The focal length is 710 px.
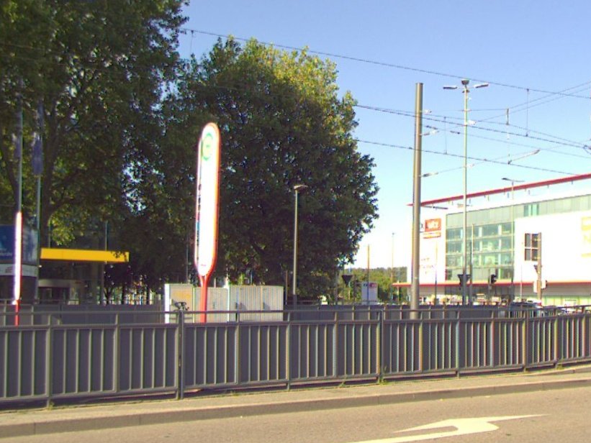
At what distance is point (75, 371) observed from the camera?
7.31 metres

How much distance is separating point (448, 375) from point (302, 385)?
231cm

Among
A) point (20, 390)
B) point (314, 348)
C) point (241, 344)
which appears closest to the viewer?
point (20, 390)

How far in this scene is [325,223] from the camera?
41.0 m

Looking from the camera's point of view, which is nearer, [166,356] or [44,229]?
[166,356]

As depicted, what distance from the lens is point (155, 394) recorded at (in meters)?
7.86

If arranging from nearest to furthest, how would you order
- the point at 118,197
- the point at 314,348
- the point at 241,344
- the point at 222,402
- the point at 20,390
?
the point at 20,390, the point at 222,402, the point at 241,344, the point at 314,348, the point at 118,197

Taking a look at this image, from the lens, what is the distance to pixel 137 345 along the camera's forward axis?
7703 mm

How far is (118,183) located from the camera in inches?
1438

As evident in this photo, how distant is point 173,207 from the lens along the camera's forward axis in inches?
1429

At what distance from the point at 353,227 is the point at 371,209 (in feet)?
5.28

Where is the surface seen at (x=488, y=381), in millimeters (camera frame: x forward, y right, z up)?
(9612, 2661, -2118)

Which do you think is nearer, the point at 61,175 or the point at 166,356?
the point at 166,356

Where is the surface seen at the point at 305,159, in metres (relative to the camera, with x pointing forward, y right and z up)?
(42.20, 0.61, 3.49)

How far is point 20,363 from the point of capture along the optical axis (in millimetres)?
7051

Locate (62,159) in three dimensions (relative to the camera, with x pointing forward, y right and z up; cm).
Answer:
(4473, -1447, 370)

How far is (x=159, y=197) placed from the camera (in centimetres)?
3530

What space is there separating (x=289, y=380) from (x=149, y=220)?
1119 inches

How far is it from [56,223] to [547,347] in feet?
122

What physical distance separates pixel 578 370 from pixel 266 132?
3242 cm

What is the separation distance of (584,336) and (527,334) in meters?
1.52

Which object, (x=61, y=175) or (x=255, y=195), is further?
(x=255, y=195)

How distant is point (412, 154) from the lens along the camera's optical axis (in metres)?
26.0
